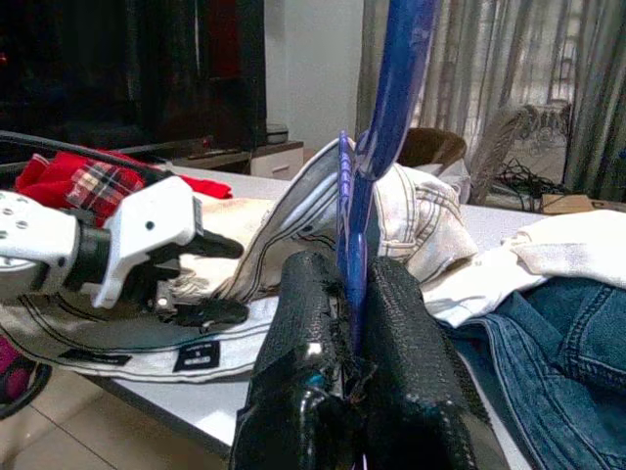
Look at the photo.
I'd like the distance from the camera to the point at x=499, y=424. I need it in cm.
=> 27.1
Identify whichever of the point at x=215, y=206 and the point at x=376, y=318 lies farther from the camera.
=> point at x=215, y=206
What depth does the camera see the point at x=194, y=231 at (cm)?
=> 25.8
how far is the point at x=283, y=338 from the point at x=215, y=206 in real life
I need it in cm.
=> 47.8
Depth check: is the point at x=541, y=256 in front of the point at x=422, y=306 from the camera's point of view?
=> no
